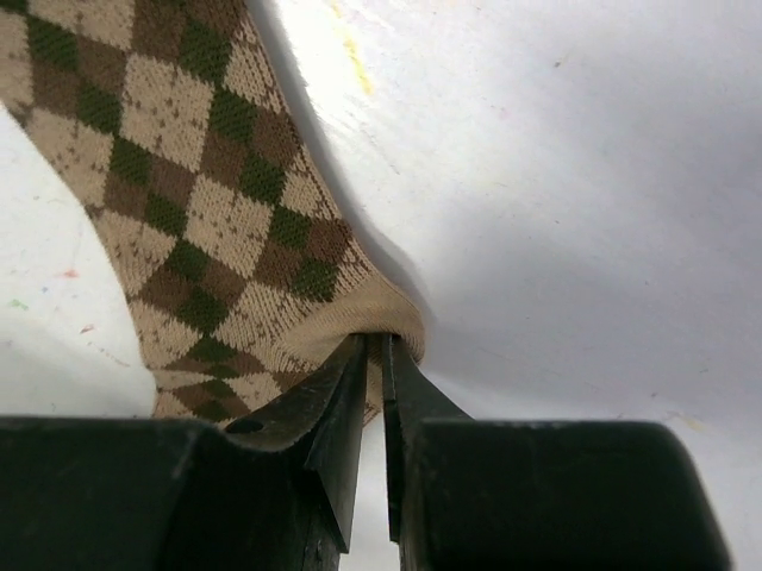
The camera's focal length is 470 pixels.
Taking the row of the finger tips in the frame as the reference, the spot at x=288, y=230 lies above it.
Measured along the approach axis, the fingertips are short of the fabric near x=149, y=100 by 34 mm.
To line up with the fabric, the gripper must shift left.
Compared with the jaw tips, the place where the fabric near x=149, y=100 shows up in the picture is higher.
